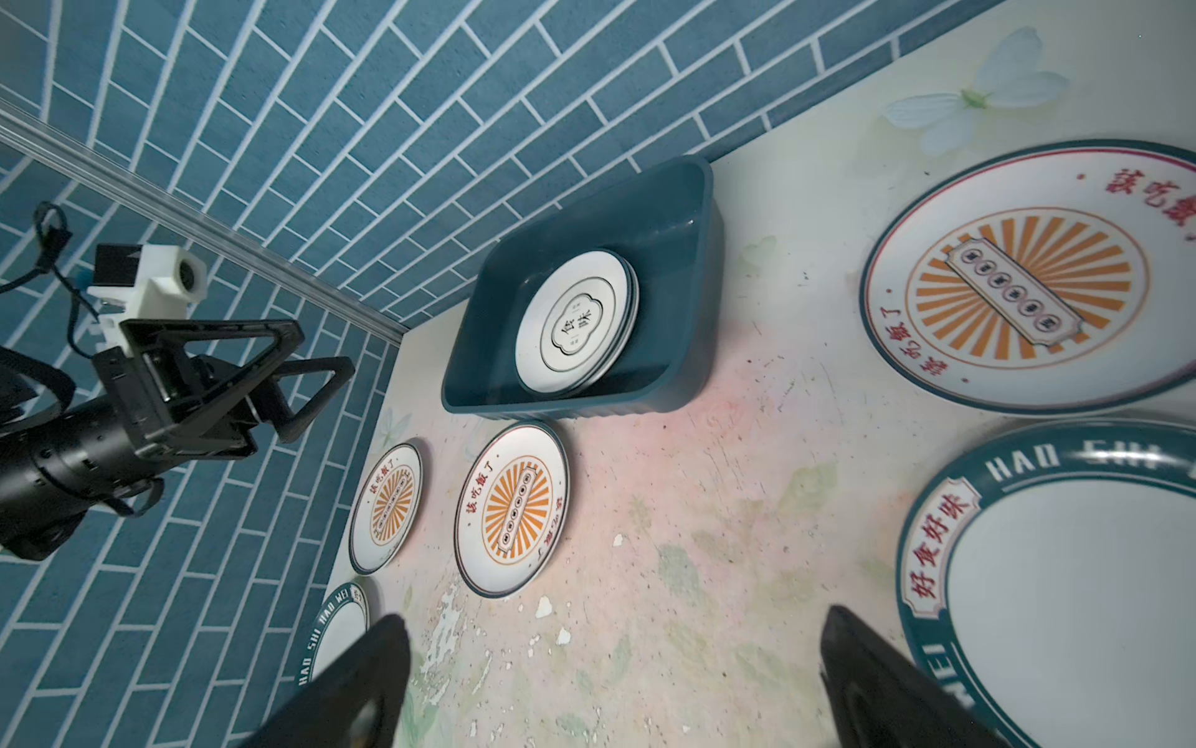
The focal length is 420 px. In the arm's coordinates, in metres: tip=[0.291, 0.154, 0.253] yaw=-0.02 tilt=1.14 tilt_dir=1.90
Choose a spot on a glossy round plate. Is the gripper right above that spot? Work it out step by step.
Glossy round plate: pixel (1028, 284)
Spot straight below the gripper: (838, 654)
Error right in the picture ≈ 0.167 m
Error up in the picture ≈ 0.191 m
Picture right, in the arm's axes = (cos(yaw), sin(yaw)) = (cos(-0.02), sin(-0.02)) = (1.000, -0.020)
Picture up, in the arm's axes = (-sin(yaw), cos(yaw)) = (0.020, 1.000)
Move = error right * picture right + error up * picture up = 0.167 * (1.000, -0.020) + 0.191 * (0.020, 1.000) = (0.171, 0.188) m
Goal = tip + move = (0.291, 0.154) + (0.171, 0.188) = (0.462, 0.342) m
Length of the move = sqrt(0.171^2 + 0.188^2) = 0.254 m
Lined up (within 0.02 m)? 0.254 >= 0.02, so no
